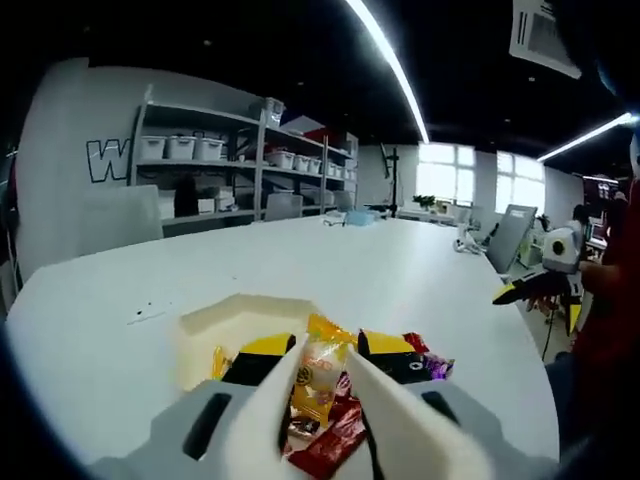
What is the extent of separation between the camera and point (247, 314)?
0.937 ft

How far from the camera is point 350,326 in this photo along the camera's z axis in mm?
289

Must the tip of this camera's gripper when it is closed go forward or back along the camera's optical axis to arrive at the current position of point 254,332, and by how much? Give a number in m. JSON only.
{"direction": "forward", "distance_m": 0.126}

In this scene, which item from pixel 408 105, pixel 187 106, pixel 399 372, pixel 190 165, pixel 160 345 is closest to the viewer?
pixel 399 372

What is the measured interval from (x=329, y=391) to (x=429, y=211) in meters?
3.533

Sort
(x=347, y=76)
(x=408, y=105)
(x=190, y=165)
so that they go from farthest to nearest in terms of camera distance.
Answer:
(x=408, y=105), (x=347, y=76), (x=190, y=165)

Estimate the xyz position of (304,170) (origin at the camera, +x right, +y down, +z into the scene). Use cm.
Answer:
(-30.4, -107.6, 309.9)

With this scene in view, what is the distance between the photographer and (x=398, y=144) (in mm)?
5015

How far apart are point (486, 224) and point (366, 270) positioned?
5.310 metres

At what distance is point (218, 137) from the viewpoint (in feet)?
7.656

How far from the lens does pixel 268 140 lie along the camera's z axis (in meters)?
2.876

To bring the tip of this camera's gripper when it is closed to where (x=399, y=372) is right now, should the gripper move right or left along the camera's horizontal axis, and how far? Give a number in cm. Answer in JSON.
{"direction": "right", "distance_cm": 3.2}

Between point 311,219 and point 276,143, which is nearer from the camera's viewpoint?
point 311,219

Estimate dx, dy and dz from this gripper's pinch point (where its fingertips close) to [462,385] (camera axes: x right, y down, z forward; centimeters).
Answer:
(15.7, 11.1, 3.2)

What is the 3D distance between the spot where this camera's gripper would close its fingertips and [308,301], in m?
0.171

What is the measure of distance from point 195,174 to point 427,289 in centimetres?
267.7

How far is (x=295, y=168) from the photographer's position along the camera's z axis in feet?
9.789

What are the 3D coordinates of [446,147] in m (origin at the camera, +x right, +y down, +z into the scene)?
(3.144, -2.407, 4.396)

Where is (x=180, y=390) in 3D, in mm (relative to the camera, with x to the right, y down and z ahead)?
(-147, 152, 136)

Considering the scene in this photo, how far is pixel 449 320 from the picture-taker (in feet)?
0.954

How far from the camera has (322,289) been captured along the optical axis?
1.347 ft

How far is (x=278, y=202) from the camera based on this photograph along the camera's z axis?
254.3 centimetres

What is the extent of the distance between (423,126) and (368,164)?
181.0 centimetres

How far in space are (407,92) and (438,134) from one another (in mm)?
2528

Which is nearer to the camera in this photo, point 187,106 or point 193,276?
point 193,276

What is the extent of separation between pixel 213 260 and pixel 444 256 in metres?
0.751

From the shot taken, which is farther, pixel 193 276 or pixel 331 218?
pixel 331 218
